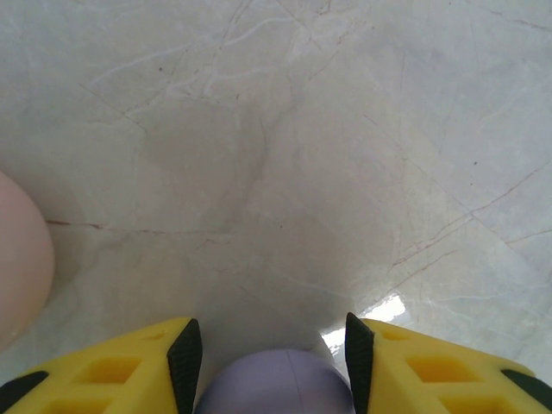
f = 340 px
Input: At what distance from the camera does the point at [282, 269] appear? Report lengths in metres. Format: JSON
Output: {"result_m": 0.095}
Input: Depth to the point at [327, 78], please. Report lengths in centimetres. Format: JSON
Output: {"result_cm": 8.7}
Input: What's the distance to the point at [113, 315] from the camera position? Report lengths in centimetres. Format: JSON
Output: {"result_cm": 8.8}
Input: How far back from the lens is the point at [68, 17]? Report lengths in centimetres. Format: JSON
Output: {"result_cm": 7.4}
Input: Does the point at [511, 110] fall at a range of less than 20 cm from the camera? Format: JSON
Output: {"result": true}
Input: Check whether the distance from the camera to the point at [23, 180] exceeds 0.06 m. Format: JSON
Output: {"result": true}
